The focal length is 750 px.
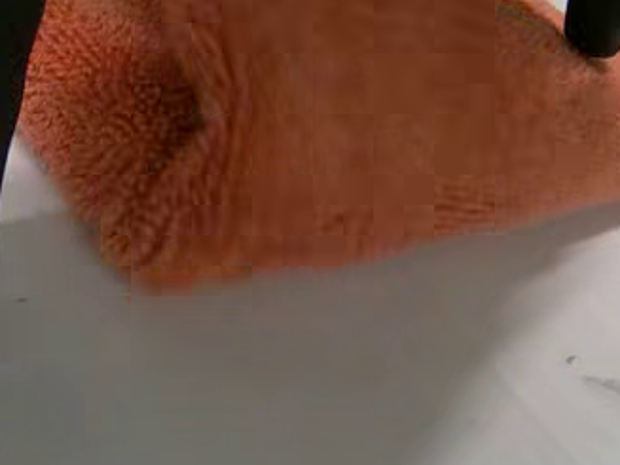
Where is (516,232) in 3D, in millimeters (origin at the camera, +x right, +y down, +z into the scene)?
(55, 0, 195)

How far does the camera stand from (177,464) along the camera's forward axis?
10.9 centimetres

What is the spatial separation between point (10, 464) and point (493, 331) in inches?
4.01

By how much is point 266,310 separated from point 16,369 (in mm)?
45

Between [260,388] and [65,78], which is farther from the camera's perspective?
[65,78]

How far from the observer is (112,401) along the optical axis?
11.2 centimetres

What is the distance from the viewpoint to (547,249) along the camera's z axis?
0.642ft

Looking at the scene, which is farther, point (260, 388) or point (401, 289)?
point (401, 289)

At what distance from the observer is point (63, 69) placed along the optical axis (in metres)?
0.149

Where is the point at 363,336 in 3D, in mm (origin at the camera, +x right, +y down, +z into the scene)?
(10, 20, 144)

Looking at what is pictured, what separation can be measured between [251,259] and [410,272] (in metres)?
0.040

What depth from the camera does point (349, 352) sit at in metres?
0.139

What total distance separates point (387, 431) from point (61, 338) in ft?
0.185

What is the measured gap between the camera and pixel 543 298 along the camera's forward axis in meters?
0.179

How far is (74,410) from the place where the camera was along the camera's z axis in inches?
4.26

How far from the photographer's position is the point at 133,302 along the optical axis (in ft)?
0.413

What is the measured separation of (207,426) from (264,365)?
0.017m

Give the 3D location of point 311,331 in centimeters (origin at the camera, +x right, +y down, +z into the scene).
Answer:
(0.1, 1.8, 13.9)

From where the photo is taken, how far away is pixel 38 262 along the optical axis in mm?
124
